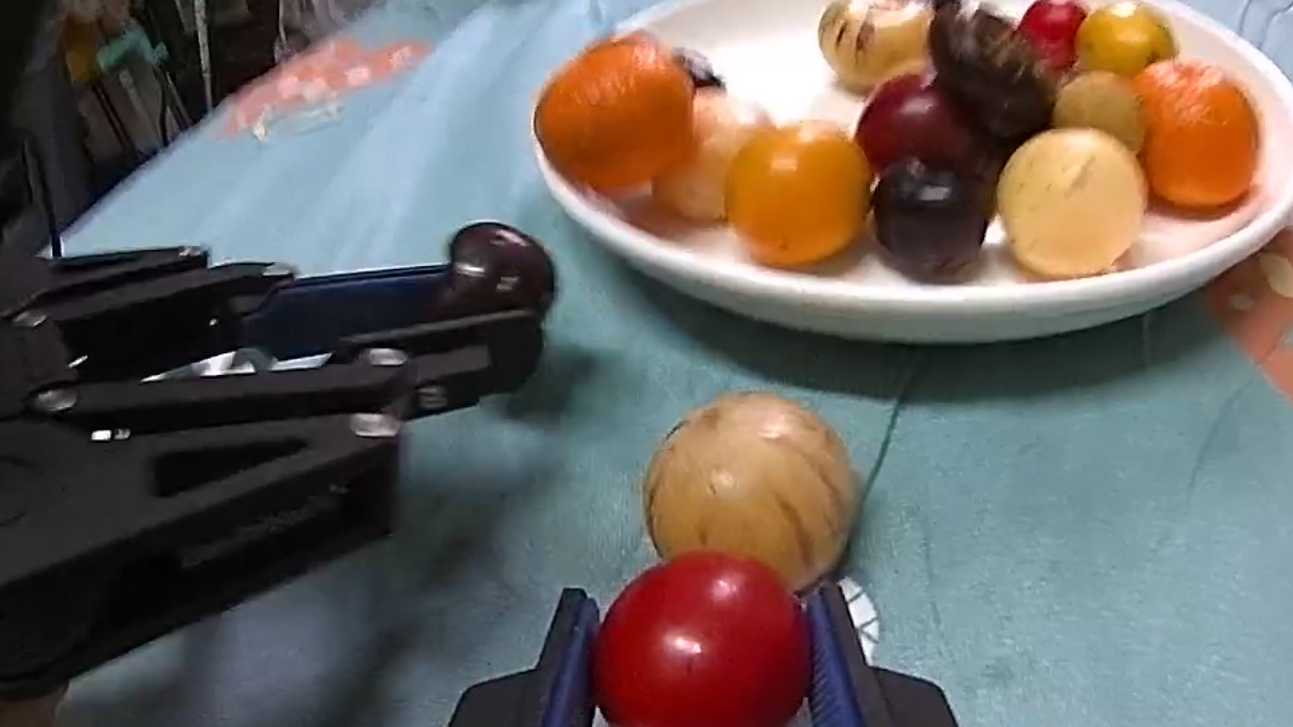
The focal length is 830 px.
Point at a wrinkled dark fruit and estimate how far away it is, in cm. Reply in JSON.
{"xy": [928, 214], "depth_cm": 19.6}
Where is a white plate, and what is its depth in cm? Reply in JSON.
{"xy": [756, 26], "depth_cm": 33.3}
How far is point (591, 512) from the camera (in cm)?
18.7
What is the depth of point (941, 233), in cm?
19.6
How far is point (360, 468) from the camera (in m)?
0.110
